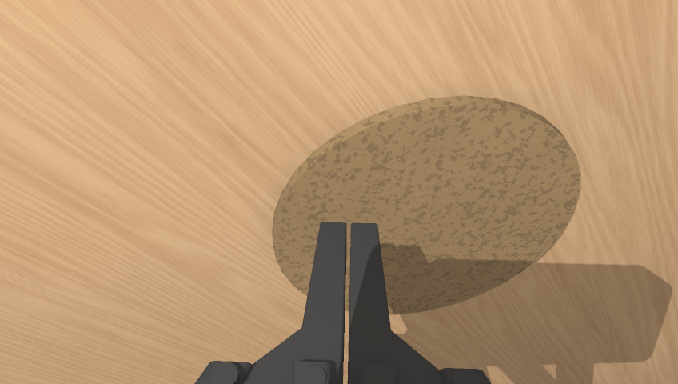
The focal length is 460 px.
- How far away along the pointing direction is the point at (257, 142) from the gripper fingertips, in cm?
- 2.2 cm
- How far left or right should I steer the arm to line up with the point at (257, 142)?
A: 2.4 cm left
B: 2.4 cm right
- A
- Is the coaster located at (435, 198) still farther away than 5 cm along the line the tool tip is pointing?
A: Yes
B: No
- B
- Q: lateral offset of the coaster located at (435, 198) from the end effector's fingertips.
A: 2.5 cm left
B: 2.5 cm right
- B
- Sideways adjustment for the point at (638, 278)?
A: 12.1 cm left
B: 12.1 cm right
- B
